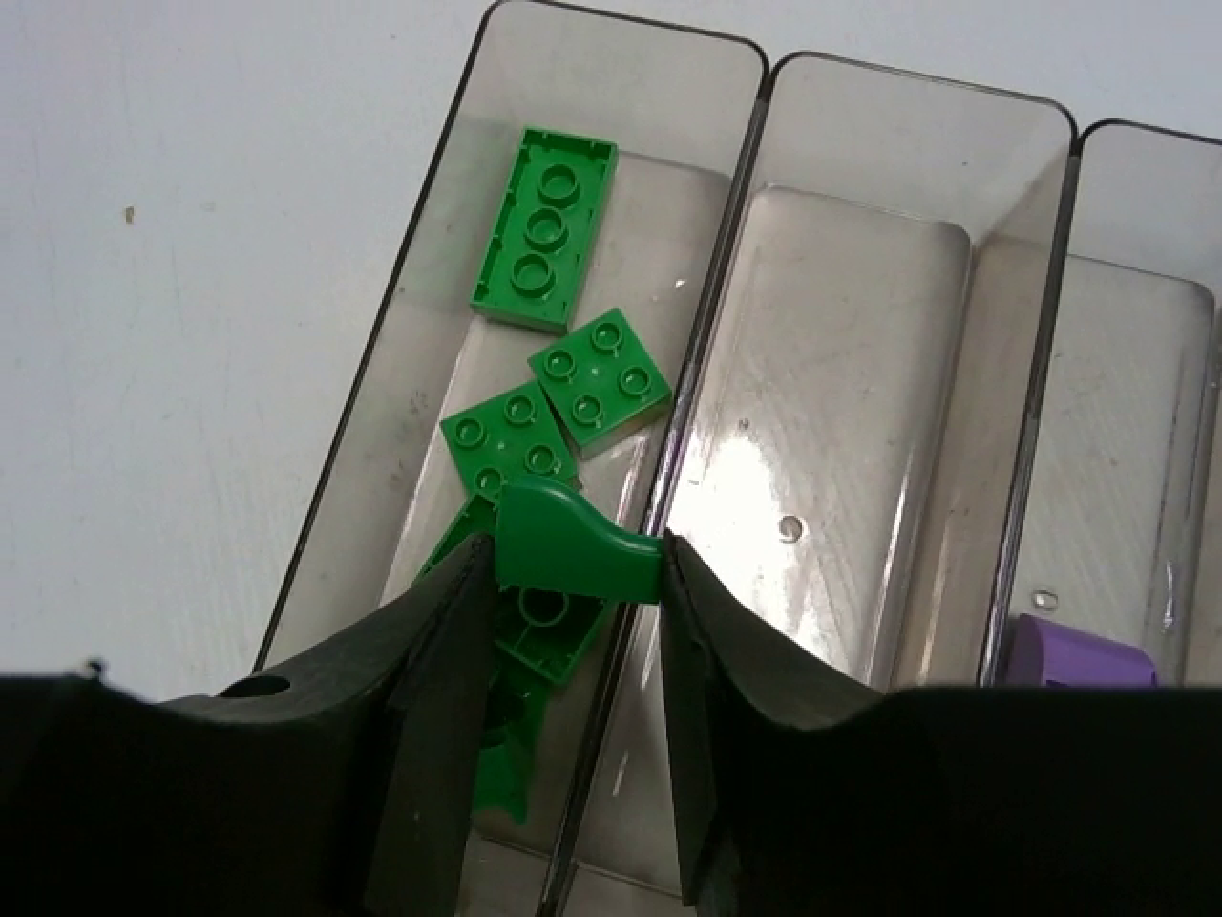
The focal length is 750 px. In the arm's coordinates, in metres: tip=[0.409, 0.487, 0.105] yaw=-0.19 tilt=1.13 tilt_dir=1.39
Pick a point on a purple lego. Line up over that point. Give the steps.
Purple lego: at (1051, 654)
Where the gripper would land: (579, 552)
Error right in the picture ≈ 0.122 m
Error up in the picture ≈ -0.019 m
Picture right, in the arm's axes = (cos(yaw), sin(yaw)) = (cos(-0.19), sin(-0.19)) = (0.982, -0.189)
Picture up, in the arm's axes = (-sin(yaw), cos(yaw)) = (0.189, 0.982)
Move = error right × picture right + error up × picture up = 0.122 × (0.982, -0.189) + (-0.019) × (0.189, 0.982) = (0.116, -0.042) m
Target = tip + move = (0.409, 0.487) + (0.116, -0.042) = (0.525, 0.445) m
Length of the move = √(0.116² + (-0.042)²) = 0.123 m
Lined up already (within 0.02 m)? 0.123 ≥ 0.02, so no
